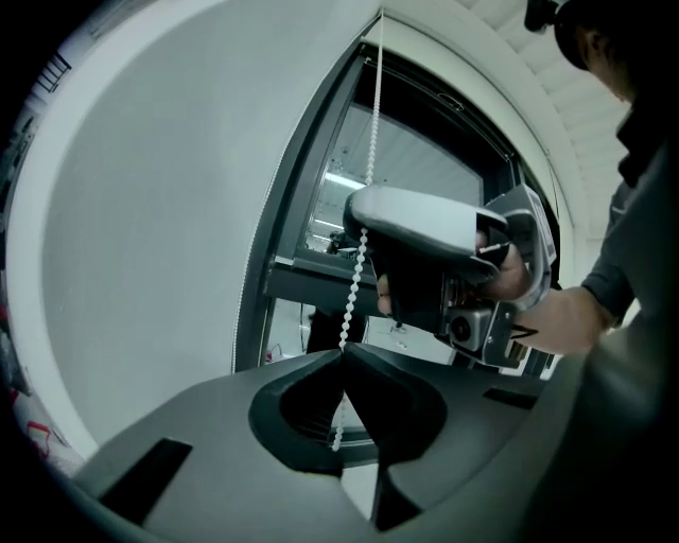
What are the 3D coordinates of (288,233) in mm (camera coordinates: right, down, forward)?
(-92, -67, 276)

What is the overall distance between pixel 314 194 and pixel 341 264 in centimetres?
15.0

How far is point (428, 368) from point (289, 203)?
30.2 cm

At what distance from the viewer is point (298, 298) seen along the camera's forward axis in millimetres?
310

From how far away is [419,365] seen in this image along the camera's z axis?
0.07 meters

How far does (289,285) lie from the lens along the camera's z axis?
0.984 feet

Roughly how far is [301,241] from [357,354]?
0.817ft

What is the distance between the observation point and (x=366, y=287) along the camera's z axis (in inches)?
13.46

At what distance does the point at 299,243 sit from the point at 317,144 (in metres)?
0.21

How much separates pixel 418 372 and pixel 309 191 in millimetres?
311

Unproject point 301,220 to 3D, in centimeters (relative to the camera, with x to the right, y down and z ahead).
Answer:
(-6.9, -9.3, 28.1)

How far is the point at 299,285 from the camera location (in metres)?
0.31

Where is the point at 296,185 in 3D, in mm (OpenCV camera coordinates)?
(-81, -163, 276)

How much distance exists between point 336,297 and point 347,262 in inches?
3.01

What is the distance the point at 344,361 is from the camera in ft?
0.32

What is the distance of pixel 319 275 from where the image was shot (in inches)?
12.33

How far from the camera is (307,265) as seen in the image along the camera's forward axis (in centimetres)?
29.7

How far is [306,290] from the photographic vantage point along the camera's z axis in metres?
0.31
